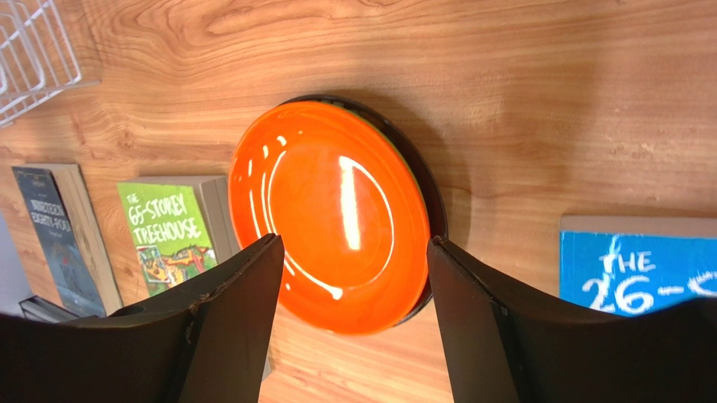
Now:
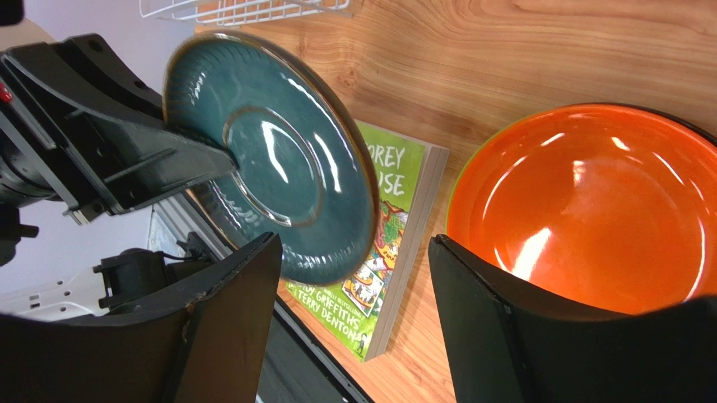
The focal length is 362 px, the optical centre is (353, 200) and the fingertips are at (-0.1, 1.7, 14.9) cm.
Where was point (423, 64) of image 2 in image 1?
[172, 107]
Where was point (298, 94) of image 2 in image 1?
out of view
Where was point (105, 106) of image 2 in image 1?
out of view
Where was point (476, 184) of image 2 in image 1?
[248, 202]
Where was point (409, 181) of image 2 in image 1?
[199, 221]
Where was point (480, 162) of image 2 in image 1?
[238, 183]
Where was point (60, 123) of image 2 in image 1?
out of view
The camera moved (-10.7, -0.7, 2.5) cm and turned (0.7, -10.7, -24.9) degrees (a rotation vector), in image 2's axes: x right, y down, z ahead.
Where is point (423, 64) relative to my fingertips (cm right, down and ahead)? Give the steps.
Same point in image 1: (172, 107)
Lens distortion: small
Without the rotation = (172, 107) rotated by (-0.7, 10.7, 24.9) degrees = (299, 68)
Disparity in x = 299 - 423 = -124 px
Pixels from centre = 299 - 353 = -54 px
Depth = (focal length * move right - pixels from centre * move ahead) / disparity = (362 * (-10.7) - (-54) * 2.5) / (-124) = (-3873.4 - (-135)) / (-124) = -3738.4 / (-124) = 30.1 cm
Right of the camera = (x - centre x) * depth / focal length = (423 - 353) * 30.1 / 362 = 5.8 cm
Down from the camera = (y - centre y) * depth / focal length = (64 - 200) * 30.1 / 362 = -11.3 cm
From the fingertips = (right, down, depth) - fingertips = (5.8, -11.3, 30.1) - (-0.1, 1.7, 14.9) = (5.9, -13.0, 15.2) cm
Between the fingers? no
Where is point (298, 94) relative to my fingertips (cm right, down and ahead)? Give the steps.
Same point in image 1: out of view, so can't triangulate
Estimated depth: about 14.7 cm
Right of the camera = (x - centre x) * depth / focal length = (298 - 353) * 14.7 / 362 = -2.2 cm
Down from the camera = (y - centre y) * depth / focal length = (94 - 200) * 14.7 / 362 = -4.3 cm
From the fingertips = (right, down, depth) - fingertips = (-2.2, -4.3, 14.7) - (-0.1, 1.7, 14.9) = (-2.1, -6.0, -0.2) cm
Between the fingers? no
